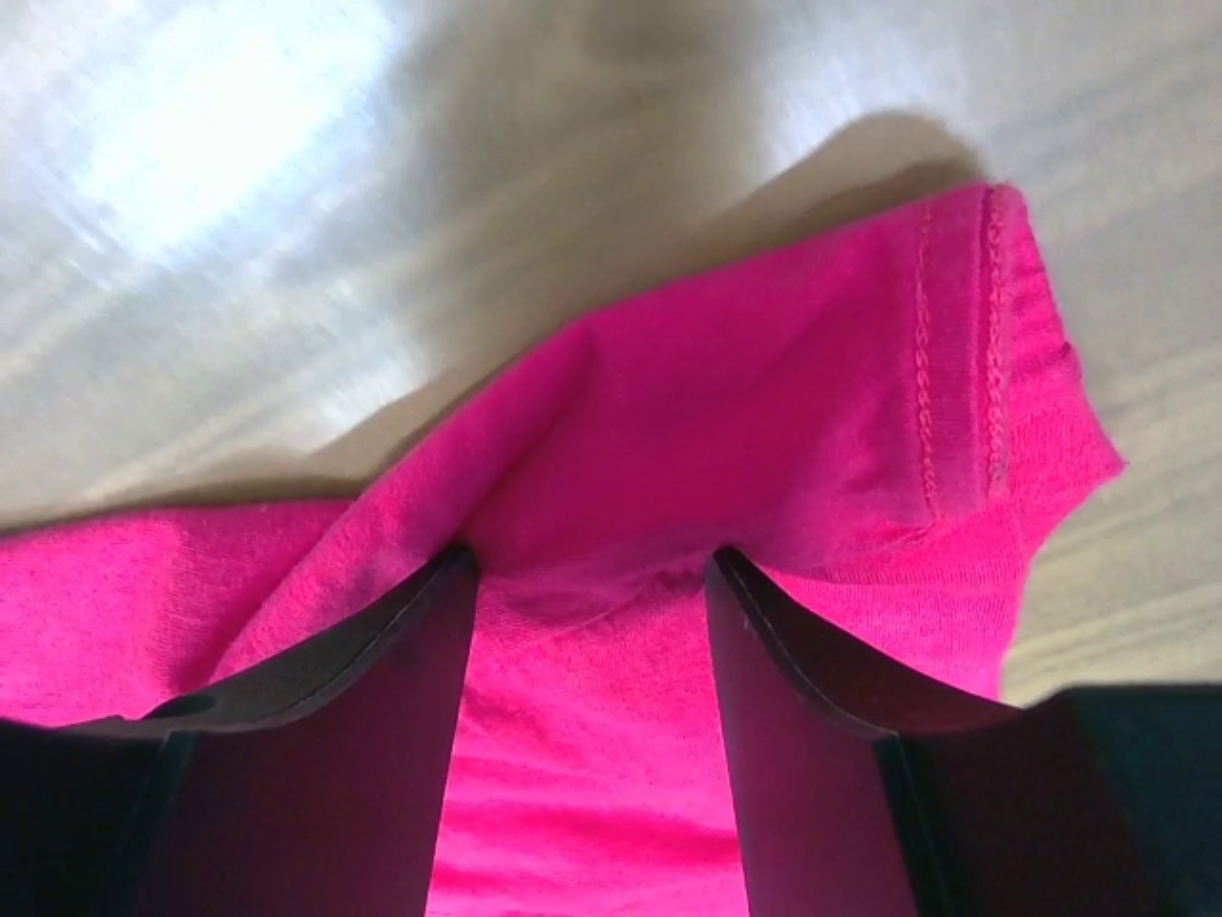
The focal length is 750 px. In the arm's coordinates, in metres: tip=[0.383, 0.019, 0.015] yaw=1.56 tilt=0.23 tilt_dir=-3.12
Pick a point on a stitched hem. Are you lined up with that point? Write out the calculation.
Stitched hem: at (955, 344)
Going straight down, the gripper lands at: (585, 561)
Offset right in the image ≈ 0.061 m
Offset up in the image ≈ 0.047 m
Image right, in the arm's axes = (cos(yaw), sin(yaw)) = (cos(1.56), sin(1.56)) = (0.011, 1.000)
Image up, in the arm's axes = (-sin(yaw), cos(yaw)) = (-1.000, 0.011)
Move = offset right × image right + offset up × image up = 0.061 × (0.011, 1.000) + 0.047 × (-1.000, 0.011) = (-0.046, 0.062) m
New position = tip + move = (0.383, 0.019) + (-0.046, 0.062) = (0.337, 0.081) m
Distance to move = √((-0.046)² + 0.062²) = 0.077 m
Lined up (within 0.02 m)? 0.077 ≥ 0.02, so no
